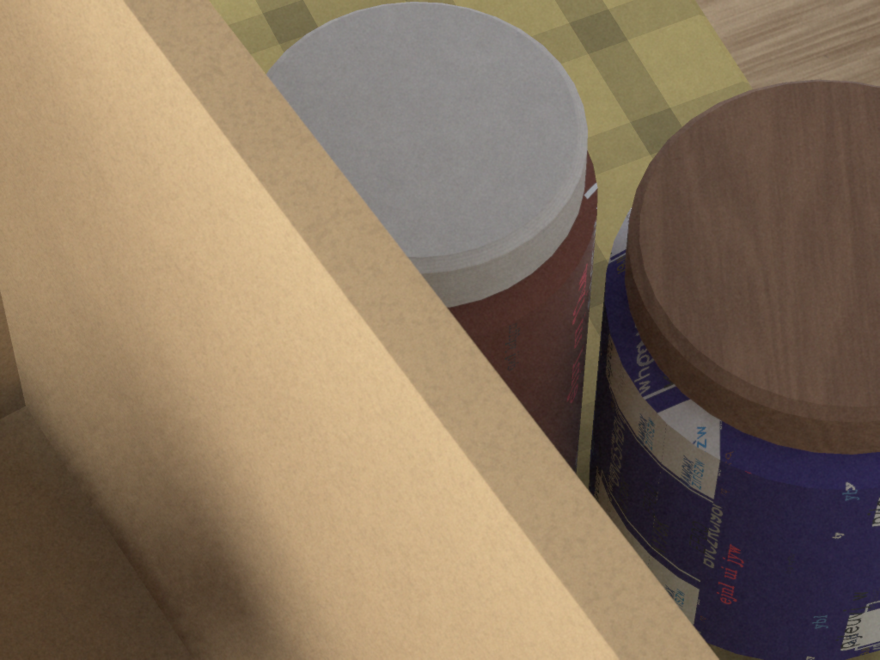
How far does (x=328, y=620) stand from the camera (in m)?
0.468

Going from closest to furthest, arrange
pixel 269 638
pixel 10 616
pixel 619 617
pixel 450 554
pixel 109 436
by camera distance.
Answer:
pixel 619 617, pixel 450 554, pixel 269 638, pixel 109 436, pixel 10 616

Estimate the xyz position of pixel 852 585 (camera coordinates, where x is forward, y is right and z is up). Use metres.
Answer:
(0.558, 0.080, -0.049)

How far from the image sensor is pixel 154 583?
58.7cm

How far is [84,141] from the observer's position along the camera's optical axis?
1.514 feet

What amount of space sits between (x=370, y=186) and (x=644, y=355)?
0.069 meters

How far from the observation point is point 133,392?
0.518 meters

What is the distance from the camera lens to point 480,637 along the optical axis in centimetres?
39.4

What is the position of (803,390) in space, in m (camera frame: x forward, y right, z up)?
(0.515, 0.065, -0.011)

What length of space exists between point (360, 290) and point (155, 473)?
0.168 metres

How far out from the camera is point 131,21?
403 mm

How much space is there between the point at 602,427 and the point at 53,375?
110 millimetres

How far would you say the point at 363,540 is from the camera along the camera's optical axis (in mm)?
425

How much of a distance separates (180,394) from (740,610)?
0.462 ft

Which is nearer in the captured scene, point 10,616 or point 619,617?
point 619,617

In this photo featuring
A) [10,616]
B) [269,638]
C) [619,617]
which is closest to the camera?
[619,617]

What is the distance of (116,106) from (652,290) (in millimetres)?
131

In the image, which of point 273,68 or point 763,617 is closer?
point 273,68

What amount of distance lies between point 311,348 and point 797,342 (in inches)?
5.72

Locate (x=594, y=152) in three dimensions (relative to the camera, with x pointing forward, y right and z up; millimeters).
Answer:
(664, 35, 41)

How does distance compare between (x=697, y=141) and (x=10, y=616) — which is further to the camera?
(x=10, y=616)

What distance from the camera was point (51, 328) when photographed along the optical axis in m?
0.557

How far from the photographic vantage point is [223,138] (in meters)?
0.391
